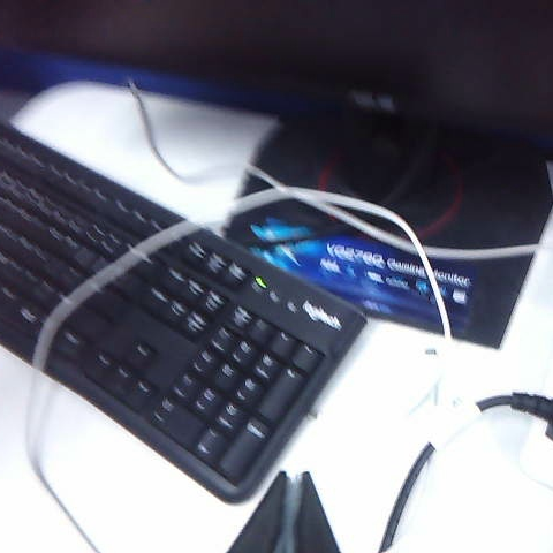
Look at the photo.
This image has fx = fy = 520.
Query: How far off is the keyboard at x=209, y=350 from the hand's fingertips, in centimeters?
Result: 27.0 cm
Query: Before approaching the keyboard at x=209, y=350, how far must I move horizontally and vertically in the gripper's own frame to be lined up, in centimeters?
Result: 8.5 cm left, then 14.7 cm down
